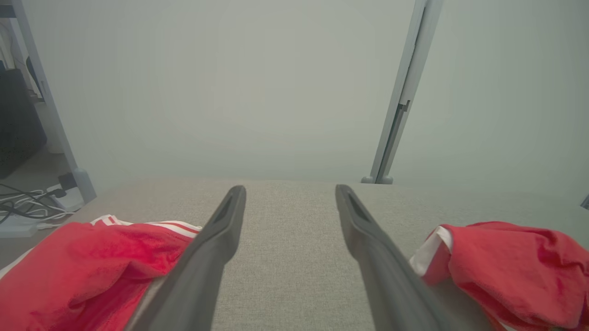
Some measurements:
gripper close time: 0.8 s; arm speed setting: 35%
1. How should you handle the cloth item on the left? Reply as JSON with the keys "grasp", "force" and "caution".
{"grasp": "pinch a raised fold or edge between the two fingers", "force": "gentle but firm enough not to slip", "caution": "lift slowly so the fabric does not snag or bunch up"}
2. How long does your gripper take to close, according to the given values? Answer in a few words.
0.8 s
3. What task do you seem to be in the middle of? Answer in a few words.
Handling or folding clothes
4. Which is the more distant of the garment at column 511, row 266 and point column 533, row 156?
Point column 533, row 156, by depth.
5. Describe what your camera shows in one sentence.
Two dark gripper fingers reach over a greyish-beige surface with a crumpled red cloth item on either side, in front of a pale panel with some cables and a dark object at the far left.
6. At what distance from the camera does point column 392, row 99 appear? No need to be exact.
Approximately 27 inches.
